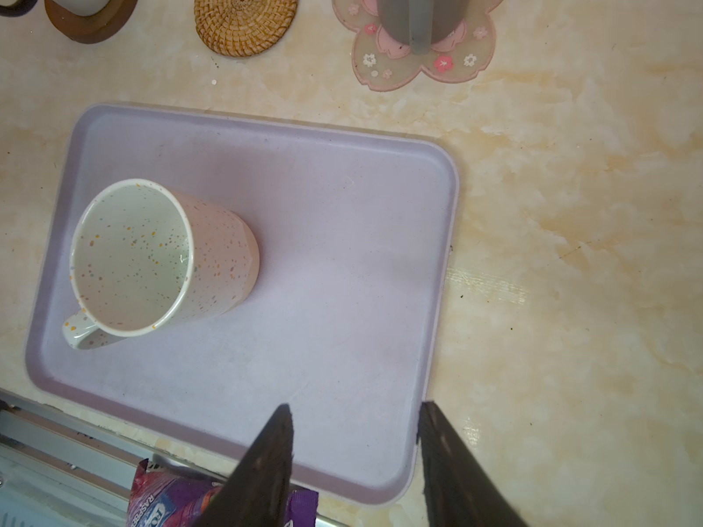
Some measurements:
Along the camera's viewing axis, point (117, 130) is 30.0 cm out.
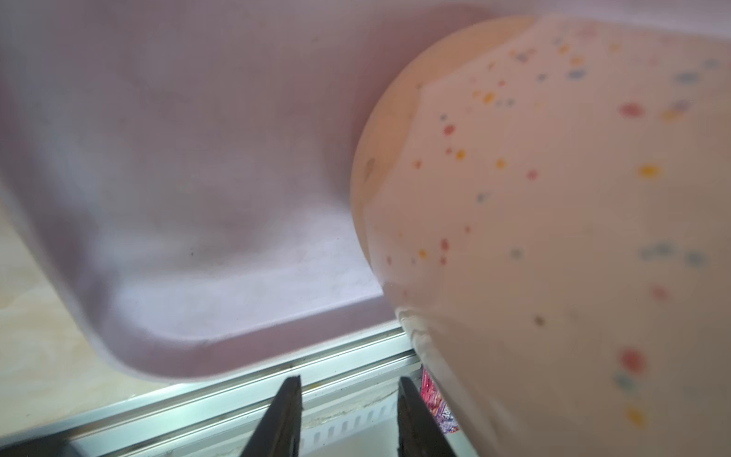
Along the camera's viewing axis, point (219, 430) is 18.0 cm out.
